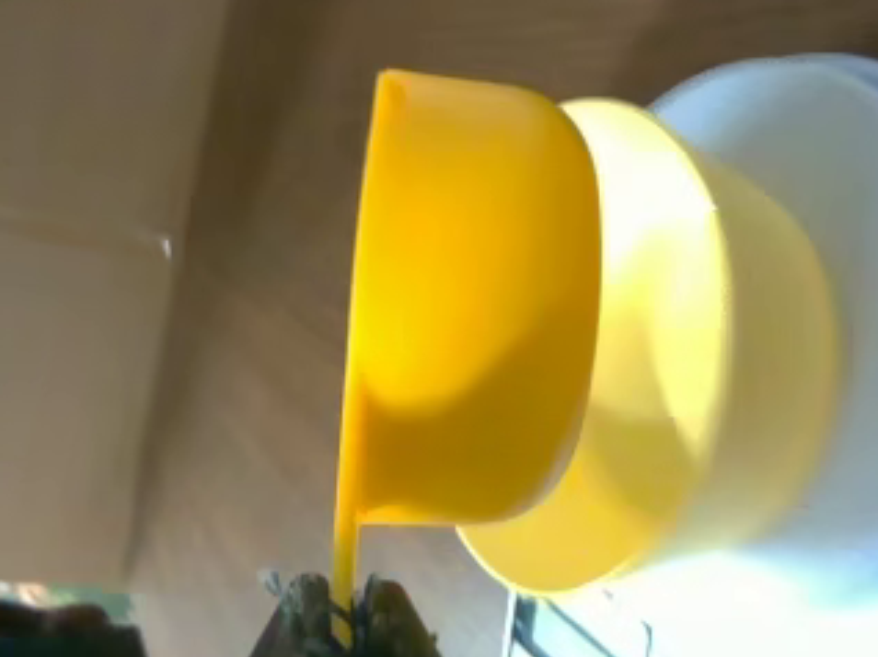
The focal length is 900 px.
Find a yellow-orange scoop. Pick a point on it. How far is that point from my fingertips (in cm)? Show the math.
Where the fingertips would meet: at (357, 623), depth ≈ 9.5 cm
Yellow-orange scoop: at (473, 305), depth ≈ 10.1 cm
Ahead = object depth - fingertip depth = 10.1 - 9.5 = 0.6 cm
Right of the fingertips ≈ 1.3 cm
Down from the fingertips ≈ -3.4 cm
Total distance = sqrt(ahead^2 + right^2 + down^2) = sqrt(0.6^2 + 1.3^2 + (-3.4)^2) = 3.7 cm
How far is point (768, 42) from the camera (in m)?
0.277
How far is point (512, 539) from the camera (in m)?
0.235
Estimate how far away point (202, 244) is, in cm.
87.9
